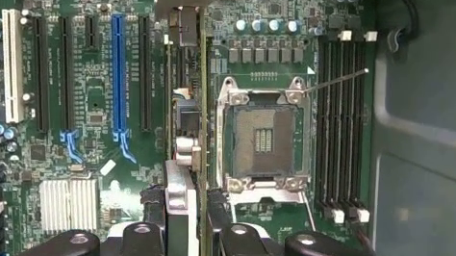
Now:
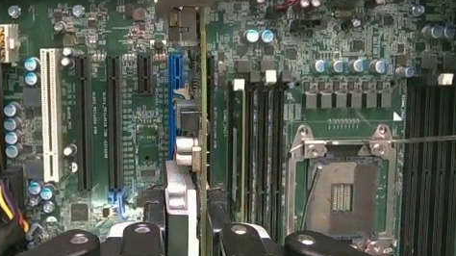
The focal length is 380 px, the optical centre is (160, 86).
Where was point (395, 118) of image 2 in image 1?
[309, 72]
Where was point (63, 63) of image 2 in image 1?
[22, 22]
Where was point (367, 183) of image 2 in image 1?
[284, 128]
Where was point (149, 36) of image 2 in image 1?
[96, 0]
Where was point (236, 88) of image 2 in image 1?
[166, 42]
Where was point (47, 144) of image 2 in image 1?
[8, 90]
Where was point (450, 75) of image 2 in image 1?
[349, 32]
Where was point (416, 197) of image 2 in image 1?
[328, 141]
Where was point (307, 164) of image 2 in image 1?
[232, 110]
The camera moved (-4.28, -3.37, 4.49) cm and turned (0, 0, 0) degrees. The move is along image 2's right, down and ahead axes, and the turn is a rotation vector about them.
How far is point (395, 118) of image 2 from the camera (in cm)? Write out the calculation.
Same point in image 1: (309, 72)
Lens distortion: small
Corrected for the turn = (309, 72) rotated by (0, 0, 0) degrees = (309, 72)
Shift in x = 309 - 395 = -86 px
Pixels from centre = 309 - 160 = 149 px
Depth = (focal length * move right - pixels from centre * move ahead) / shift = (380 * (-4.28) - 149 * 4.49) / (-86) = (-1626.4 - 669.01) / (-86) = -2295.41 / (-86) = 26.7 cm
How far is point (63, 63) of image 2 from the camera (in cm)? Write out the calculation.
Same point in image 1: (22, 22)
Lens distortion: small
Corrected for the turn = (22, 22) rotated by (0, 0, 0) degrees = (22, 22)
Shift in x = 22 - 63 = -41 px
Pixels from centre = 22 - 160 = -138 px
Depth = (focal length * move right - pixels from centre * move ahead) / shift = (380 * (-4.28) - (-138) * 4.49) / (-41) = (-1626.4 - (-619.62)) / (-41) = -1006.78 / (-41) = 24.6 cm
